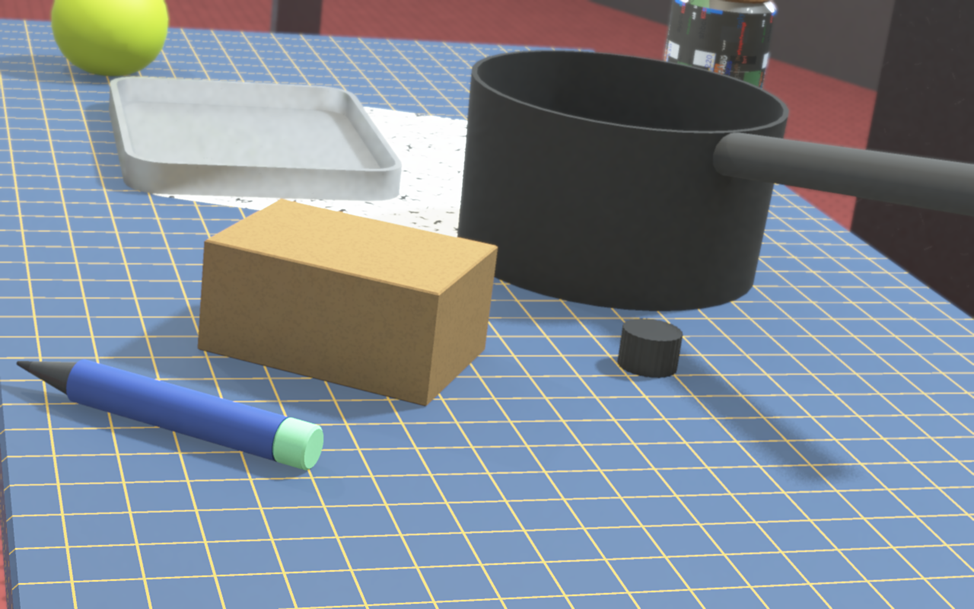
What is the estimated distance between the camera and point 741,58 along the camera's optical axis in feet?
3.555

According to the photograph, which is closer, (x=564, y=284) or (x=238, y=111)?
(x=564, y=284)

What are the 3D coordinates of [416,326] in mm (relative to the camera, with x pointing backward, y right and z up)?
(-742, -30, -9)

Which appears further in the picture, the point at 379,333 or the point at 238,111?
the point at 238,111

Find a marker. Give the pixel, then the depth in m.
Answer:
(184, 411), 0.689 m

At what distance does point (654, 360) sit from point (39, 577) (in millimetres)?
324

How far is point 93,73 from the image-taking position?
1.204 metres

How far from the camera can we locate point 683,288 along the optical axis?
897 mm

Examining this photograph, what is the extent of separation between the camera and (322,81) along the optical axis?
50.04 inches

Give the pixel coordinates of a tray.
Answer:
(249, 138)

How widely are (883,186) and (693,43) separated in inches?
12.82

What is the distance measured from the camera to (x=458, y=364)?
0.783 m

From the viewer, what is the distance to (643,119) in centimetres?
102.4

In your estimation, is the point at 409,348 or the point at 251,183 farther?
the point at 251,183

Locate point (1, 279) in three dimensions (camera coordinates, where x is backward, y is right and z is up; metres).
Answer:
(-0.834, -0.230, 0.012)

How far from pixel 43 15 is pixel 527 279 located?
3809 mm

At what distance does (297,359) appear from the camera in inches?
30.14

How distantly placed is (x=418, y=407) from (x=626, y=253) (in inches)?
7.05

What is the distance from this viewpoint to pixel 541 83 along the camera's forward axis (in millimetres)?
1007
